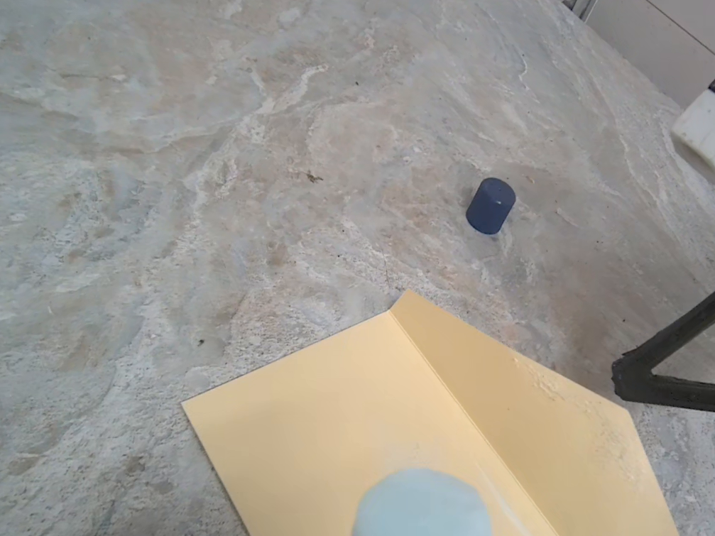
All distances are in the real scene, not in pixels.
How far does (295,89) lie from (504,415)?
0.27m

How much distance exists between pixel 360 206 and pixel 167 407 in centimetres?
15.9

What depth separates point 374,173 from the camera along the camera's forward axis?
1.076 ft

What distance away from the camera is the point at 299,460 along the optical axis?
0.19m

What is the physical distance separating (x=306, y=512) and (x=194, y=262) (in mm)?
127

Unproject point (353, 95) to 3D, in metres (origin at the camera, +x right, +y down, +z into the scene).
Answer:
(-0.001, -0.121, 0.385)

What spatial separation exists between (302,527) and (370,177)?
8.31 inches

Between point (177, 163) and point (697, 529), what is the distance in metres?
0.33

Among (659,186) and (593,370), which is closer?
(593,370)

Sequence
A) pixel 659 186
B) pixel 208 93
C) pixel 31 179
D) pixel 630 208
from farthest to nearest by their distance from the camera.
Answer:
pixel 659 186 → pixel 630 208 → pixel 208 93 → pixel 31 179

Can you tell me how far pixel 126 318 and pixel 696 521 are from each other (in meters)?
0.29

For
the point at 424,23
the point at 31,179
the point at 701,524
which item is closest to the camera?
the point at 701,524

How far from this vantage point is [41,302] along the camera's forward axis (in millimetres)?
214

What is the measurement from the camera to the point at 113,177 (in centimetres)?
27.0

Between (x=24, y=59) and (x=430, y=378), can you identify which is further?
(x=24, y=59)

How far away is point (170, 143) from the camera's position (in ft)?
0.98

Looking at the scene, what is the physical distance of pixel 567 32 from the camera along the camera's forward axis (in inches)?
24.48

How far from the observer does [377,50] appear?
44.4cm

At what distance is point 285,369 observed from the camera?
0.22 metres

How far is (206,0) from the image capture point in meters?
0.42

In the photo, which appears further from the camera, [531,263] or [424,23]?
[424,23]

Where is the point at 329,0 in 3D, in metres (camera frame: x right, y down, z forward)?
(-0.023, -0.229, 0.483)

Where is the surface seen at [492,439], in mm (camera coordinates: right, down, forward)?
(64, 77, 214)
